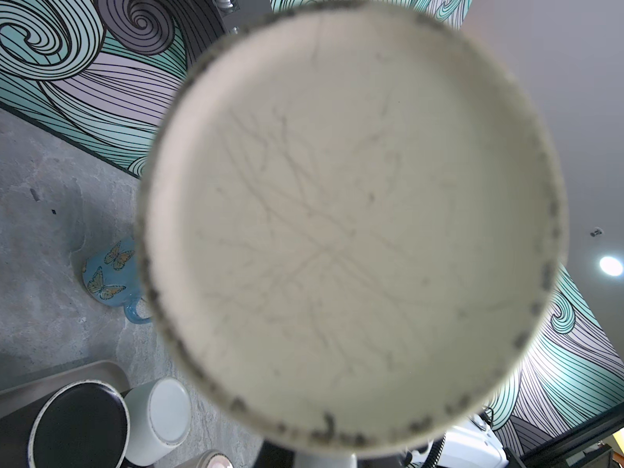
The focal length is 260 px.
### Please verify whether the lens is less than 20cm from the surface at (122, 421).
nope

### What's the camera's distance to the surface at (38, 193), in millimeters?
394mm

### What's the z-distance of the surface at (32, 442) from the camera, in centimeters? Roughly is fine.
18cm

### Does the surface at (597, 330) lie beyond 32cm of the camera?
yep

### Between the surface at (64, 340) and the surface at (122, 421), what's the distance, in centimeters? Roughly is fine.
16cm

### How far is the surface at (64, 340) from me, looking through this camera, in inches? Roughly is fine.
13in

